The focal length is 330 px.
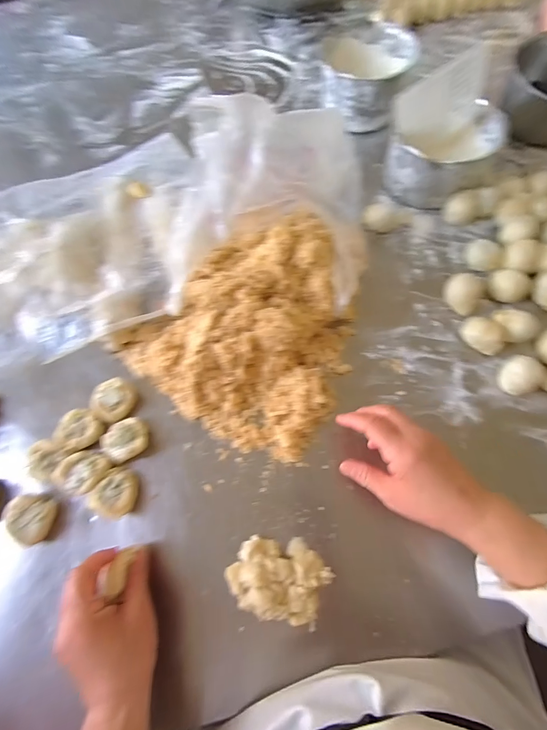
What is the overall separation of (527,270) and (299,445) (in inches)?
16.00

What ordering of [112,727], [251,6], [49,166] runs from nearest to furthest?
[112,727] < [49,166] < [251,6]

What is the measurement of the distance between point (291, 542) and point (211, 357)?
0.231m

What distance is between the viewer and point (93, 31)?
740 millimetres

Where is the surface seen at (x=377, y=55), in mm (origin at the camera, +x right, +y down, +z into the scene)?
(182, -539, 570)

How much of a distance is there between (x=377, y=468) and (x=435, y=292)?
11.45 inches

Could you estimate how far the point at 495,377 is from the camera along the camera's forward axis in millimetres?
422

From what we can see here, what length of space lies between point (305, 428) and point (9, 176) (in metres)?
0.683

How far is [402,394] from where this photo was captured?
42.1cm

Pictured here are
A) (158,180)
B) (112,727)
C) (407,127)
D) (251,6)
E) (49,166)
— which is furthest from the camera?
(251,6)

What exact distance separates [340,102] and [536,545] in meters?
0.668

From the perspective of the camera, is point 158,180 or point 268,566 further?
point 158,180

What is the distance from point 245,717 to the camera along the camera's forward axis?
30.7 cm

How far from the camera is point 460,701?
28.4cm

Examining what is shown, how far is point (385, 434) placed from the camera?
12.24 inches

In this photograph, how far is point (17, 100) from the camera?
2.142 ft

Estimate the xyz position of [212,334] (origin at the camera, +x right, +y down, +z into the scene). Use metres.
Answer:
(-0.073, -0.037, 0.394)

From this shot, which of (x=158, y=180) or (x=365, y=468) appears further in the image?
(x=158, y=180)

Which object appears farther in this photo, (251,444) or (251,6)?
(251,6)

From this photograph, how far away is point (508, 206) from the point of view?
0.482 meters

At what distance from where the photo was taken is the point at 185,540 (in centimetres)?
37.0

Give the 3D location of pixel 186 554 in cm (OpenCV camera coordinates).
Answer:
(-9.9, 21.6, 37.3)

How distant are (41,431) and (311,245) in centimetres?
42.7
